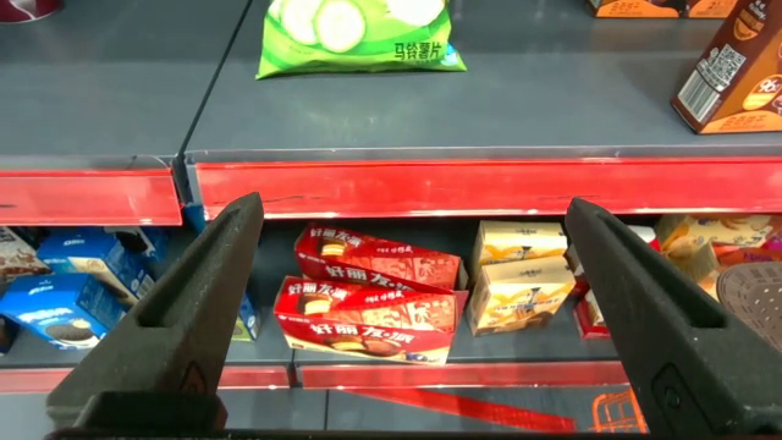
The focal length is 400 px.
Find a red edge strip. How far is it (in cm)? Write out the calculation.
Pixel: (489, 183)
Endpoints: (488, 160), (488, 214)
Apparent span = 214 − 160 = 54 px
Actual span ≈ 4.3 cm
Distance from the camera = focal length × actual span ÷ apparent span = 400 × 4.3 ÷ 54 = 31.9 cm
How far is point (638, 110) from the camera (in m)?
0.323
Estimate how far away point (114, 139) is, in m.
0.279
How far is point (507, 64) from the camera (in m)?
0.365
